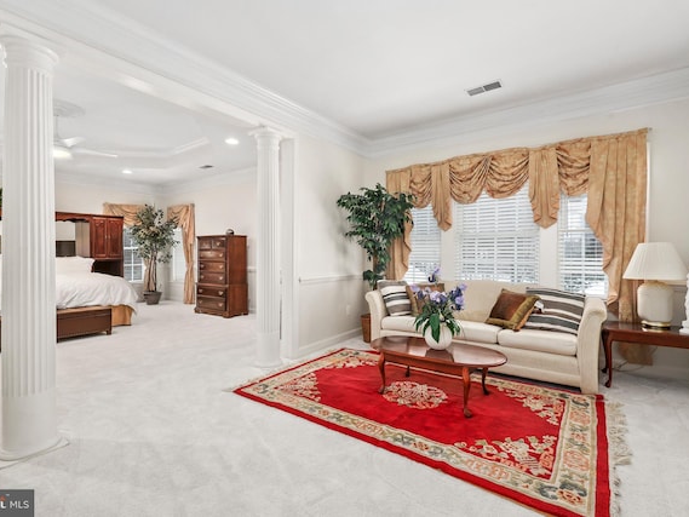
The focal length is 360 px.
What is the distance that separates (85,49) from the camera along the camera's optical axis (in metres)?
2.58

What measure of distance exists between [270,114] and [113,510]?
3.74m

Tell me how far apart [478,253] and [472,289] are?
0.60m

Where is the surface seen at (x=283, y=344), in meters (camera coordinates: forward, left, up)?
(4.57, 0.76, -1.08)

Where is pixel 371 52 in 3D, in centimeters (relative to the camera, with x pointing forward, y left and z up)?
(330, -24, 186)

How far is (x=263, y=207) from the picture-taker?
13.8 ft

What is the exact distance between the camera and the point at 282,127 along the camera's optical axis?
14.1 feet

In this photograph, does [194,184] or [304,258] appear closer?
[304,258]

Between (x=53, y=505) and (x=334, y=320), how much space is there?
3664 millimetres

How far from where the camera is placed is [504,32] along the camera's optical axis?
303cm

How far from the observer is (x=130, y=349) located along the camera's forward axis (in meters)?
4.86

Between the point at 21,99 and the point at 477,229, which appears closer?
the point at 21,99

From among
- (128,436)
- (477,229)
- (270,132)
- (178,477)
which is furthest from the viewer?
(477,229)

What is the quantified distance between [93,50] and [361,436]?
338 cm

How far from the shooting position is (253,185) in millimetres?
7828

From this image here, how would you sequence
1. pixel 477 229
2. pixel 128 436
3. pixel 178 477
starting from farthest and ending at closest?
pixel 477 229
pixel 128 436
pixel 178 477

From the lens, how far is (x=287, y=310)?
453cm

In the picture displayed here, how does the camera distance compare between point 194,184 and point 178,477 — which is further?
point 194,184

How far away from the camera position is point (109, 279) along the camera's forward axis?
612 centimetres

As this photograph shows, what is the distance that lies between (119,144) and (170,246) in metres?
3.29

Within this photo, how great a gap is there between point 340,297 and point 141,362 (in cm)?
267

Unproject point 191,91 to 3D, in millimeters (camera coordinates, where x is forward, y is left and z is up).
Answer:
(3312, 1399, 1528)

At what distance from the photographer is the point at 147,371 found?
3959 millimetres
